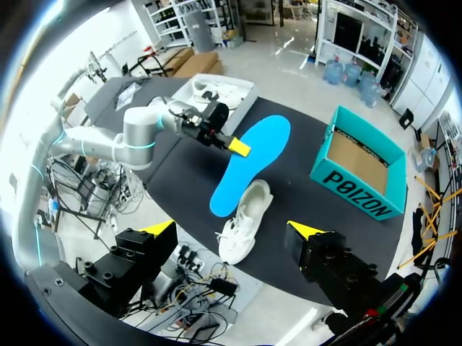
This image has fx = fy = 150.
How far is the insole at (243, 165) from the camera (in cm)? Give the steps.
True size ≈ 25.8 cm
Endpoints: (209, 207), (284, 117)
Apparent size = √((284 − 209)² + (207 − 117)²) = 117 px
Depth = focal length × true size ÷ apparent size = 150 × 25.8 ÷ 117 = 33.1 cm
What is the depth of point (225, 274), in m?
0.970
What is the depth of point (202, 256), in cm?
104.6
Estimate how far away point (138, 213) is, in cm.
140.5
